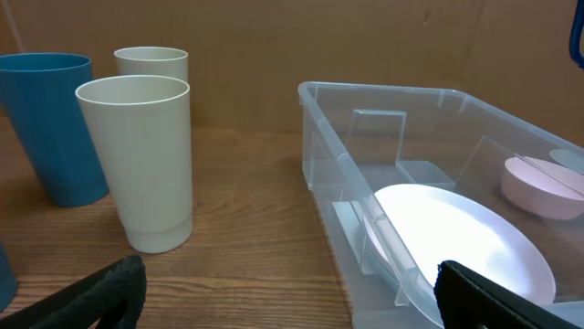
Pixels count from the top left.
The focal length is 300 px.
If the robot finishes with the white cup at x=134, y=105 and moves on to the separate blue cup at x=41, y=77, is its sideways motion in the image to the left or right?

Left.

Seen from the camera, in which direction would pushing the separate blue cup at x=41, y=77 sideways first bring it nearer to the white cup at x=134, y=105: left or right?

Right.

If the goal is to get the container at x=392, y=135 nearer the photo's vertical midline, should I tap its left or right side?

Right.

